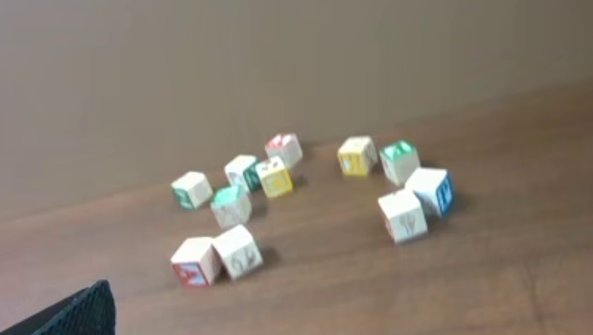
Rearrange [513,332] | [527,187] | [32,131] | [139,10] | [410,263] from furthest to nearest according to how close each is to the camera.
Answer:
1. [32,131]
2. [139,10]
3. [527,187]
4. [410,263]
5. [513,332]

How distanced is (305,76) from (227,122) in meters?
0.117

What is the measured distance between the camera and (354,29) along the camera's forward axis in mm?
581

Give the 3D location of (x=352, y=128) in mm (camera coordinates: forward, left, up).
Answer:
(643, -72, 49)

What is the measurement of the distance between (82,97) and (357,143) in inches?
13.91

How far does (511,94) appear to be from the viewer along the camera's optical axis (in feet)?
1.945

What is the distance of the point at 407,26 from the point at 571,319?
37.2cm

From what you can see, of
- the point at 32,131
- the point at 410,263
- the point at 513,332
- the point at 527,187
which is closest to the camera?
the point at 513,332

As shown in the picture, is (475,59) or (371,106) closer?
(475,59)

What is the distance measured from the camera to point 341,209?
1.655 feet

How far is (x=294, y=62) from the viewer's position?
2.002ft

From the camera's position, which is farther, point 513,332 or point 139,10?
point 139,10

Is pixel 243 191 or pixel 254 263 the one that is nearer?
pixel 254 263

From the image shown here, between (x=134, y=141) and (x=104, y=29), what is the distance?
0.147m

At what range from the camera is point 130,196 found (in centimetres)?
70.5

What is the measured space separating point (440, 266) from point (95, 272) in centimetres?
35.7

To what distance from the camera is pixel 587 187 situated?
40.4cm

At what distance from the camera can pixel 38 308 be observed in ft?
1.757

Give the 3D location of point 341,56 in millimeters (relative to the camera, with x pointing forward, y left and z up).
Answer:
(598, -54, 132)

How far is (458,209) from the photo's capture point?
0.440 meters

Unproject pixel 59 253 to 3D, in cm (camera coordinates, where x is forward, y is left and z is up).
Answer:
(62.9, 26.7, -9.6)

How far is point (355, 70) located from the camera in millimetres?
605

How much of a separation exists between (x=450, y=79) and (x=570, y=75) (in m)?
0.144
